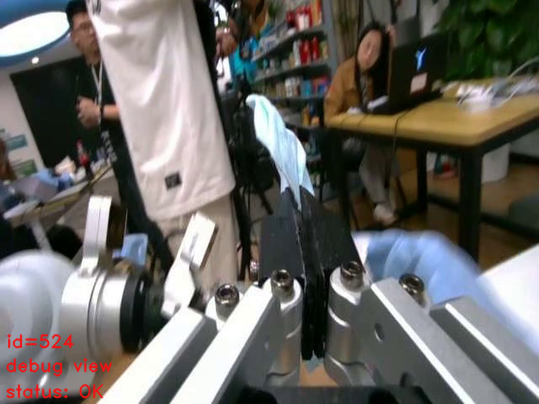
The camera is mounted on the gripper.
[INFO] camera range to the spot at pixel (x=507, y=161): 228 cm
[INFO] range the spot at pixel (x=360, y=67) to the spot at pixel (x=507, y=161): 147 cm
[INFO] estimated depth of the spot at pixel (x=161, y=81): 75 cm
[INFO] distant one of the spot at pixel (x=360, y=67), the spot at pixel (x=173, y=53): the spot at pixel (x=360, y=67)
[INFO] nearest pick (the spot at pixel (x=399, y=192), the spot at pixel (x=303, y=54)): the spot at pixel (x=399, y=192)
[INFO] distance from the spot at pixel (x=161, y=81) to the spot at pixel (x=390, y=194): 171 cm
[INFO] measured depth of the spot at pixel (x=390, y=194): 197 cm
